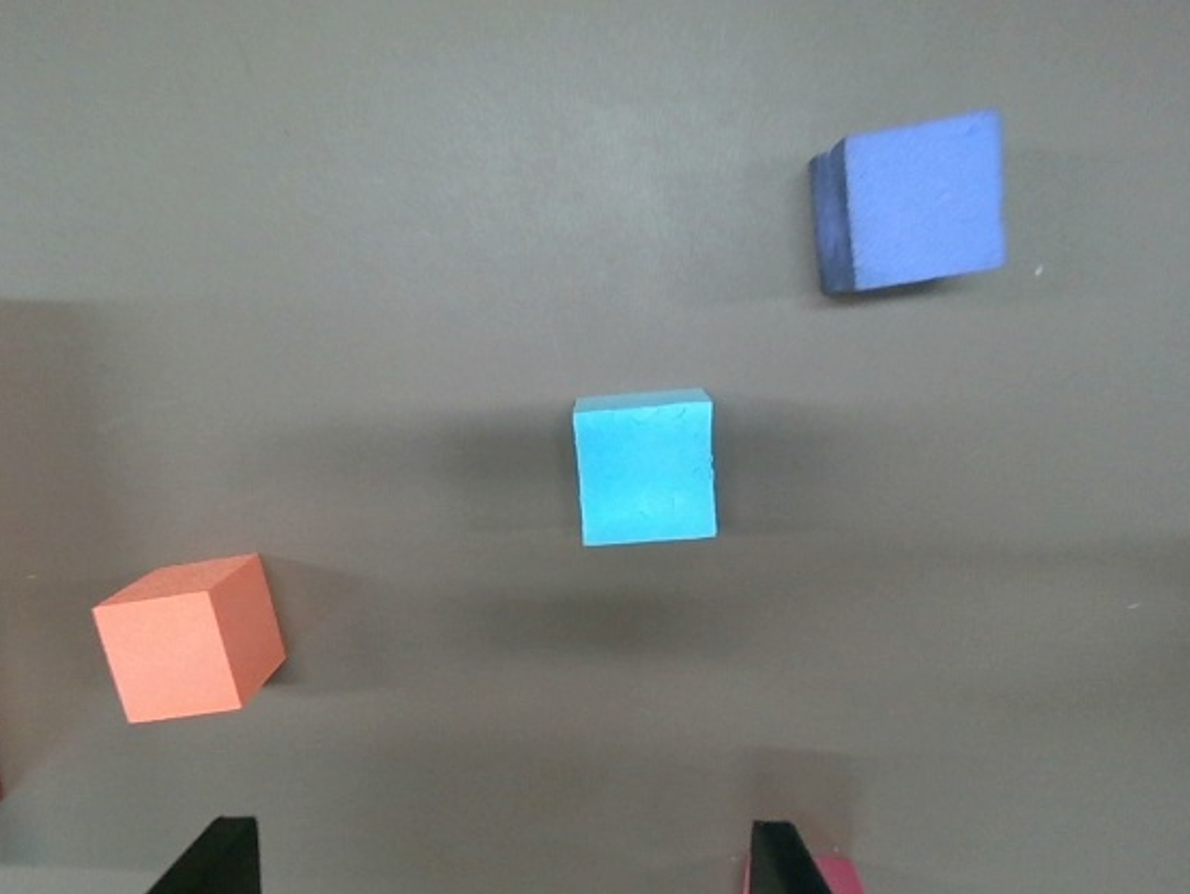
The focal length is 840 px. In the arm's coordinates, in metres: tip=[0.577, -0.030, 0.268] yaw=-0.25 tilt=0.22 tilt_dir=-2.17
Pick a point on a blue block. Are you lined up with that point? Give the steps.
Blue block: at (909, 194)
Going straight down, the gripper lands at: (579, 493)
Error right in the image ~ 0.135 m
Error up in the image ~ 0.135 m
Image right, in the arm's axes = (cos(yaw), sin(yaw)) = (cos(-0.25), sin(-0.25)) = (0.969, -0.247)
Image up, in the arm's axes = (-sin(yaw), cos(yaw)) = (0.247, 0.969)
Move = error right * image right + error up * image up = 0.135 * (0.969, -0.247) + 0.135 * (0.247, 0.969) = (0.164, 0.097) m
Goal = tip + move = (0.577, -0.030) + (0.164, 0.097) = (0.741, 0.067) m
Length of the move = sqrt(0.164**2 + 0.097**2) = 0.191 m
Lined up (within 0.02 m)? 0.191 >= 0.02, so no
